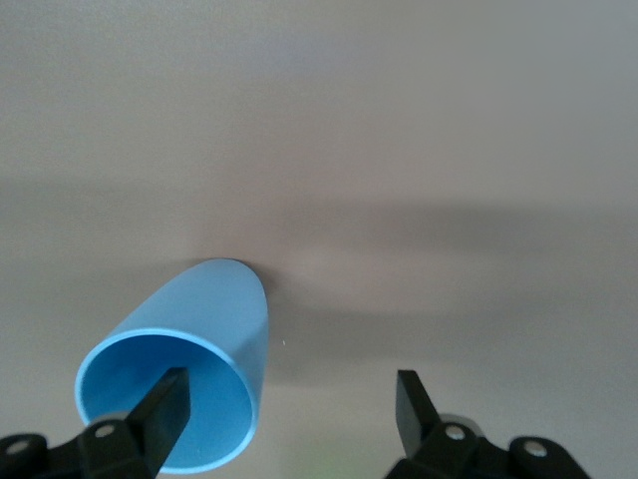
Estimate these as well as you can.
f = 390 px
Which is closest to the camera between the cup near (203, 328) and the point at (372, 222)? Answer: cup near (203, 328)
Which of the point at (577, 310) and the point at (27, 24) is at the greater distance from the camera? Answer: point at (577, 310)
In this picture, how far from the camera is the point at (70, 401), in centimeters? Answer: 29.5
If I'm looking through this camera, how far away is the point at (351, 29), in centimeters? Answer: 20.4
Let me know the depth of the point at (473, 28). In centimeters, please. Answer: 20.3
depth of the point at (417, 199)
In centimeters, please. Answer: 23.5
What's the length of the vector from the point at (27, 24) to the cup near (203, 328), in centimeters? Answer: 19.2
